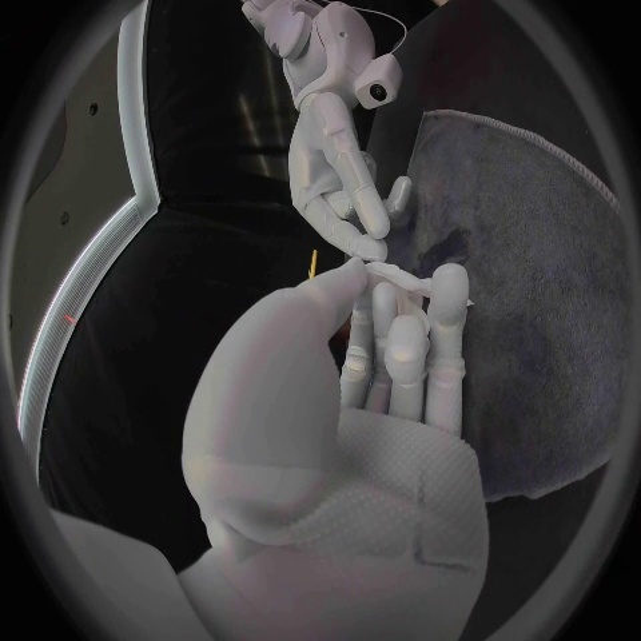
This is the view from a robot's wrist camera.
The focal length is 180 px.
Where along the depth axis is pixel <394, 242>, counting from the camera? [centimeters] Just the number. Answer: 23.7
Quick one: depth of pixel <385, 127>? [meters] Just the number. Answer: 0.317
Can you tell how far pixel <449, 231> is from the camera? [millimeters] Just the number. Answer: 136
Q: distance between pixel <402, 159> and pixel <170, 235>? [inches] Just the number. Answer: 53.8
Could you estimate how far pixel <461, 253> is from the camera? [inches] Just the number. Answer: 4.8
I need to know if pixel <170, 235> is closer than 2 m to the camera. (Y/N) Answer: Y
